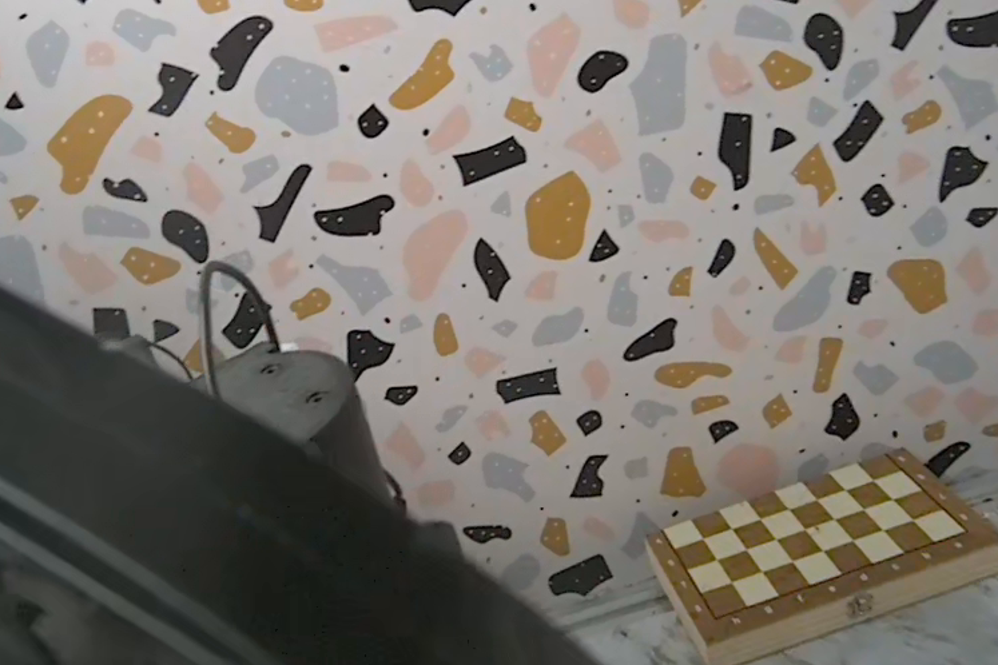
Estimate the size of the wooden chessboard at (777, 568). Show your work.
Real size ≈ 24.6 cm
Endpoints: (673, 605), (965, 503)
Size in pixels = √((965 - 673)² + (605 - 503)²) = 309 px
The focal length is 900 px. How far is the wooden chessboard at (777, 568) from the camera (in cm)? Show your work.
Distance = focal length · real size / size in pixels = 900 · 24.6 / 309 = 71.7 cm
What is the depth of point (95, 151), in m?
0.63
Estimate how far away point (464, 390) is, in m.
0.74
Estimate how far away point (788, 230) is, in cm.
73.2
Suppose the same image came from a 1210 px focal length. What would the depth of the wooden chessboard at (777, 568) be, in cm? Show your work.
Distance = focal length · real size / size in pixels = 1210 · 24.6 / 309 = 96.3 cm
